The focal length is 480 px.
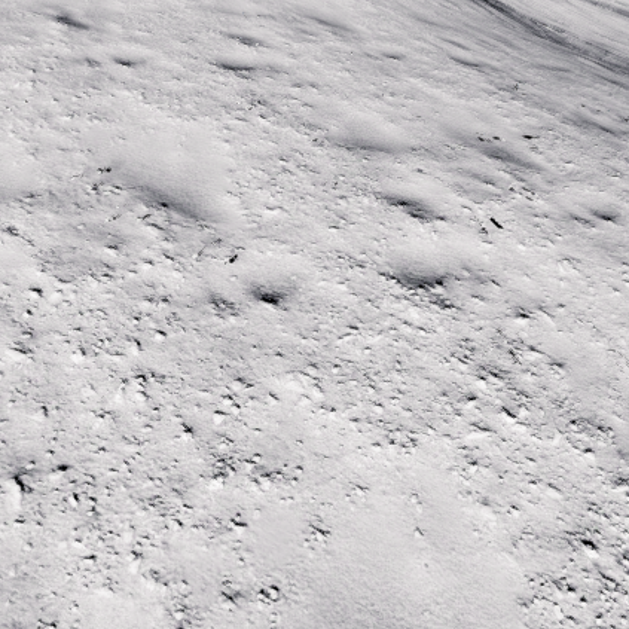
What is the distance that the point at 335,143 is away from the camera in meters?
5.61

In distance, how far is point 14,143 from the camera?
4341 millimetres

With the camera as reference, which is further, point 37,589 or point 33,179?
point 33,179

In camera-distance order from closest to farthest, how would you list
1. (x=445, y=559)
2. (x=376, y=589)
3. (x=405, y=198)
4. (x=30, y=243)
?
(x=376, y=589) → (x=445, y=559) → (x=30, y=243) → (x=405, y=198)

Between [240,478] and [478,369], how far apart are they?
1998mm

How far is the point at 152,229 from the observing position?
3.95 m

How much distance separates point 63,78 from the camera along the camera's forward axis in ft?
17.7

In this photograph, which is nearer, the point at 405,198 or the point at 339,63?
the point at 405,198

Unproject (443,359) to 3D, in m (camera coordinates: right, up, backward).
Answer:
(0.95, -0.35, -3.66)

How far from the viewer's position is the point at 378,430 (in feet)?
10.1

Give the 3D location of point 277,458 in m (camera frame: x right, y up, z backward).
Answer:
(-0.23, -0.88, -2.78)

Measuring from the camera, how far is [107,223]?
3877 millimetres

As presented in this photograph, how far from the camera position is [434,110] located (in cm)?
682

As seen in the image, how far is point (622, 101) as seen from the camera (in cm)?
955

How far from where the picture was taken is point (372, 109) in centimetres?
645

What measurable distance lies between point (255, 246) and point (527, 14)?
2142 cm

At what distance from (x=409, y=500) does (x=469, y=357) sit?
1.35 meters

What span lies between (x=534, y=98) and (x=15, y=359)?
815 centimetres

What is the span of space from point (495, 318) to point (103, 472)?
322cm

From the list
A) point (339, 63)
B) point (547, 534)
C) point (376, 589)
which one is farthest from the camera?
point (339, 63)

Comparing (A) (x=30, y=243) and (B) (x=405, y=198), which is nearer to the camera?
(A) (x=30, y=243)

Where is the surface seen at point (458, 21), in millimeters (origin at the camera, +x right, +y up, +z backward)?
(2924, 6037, -11078)

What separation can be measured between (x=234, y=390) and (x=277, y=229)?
1774mm
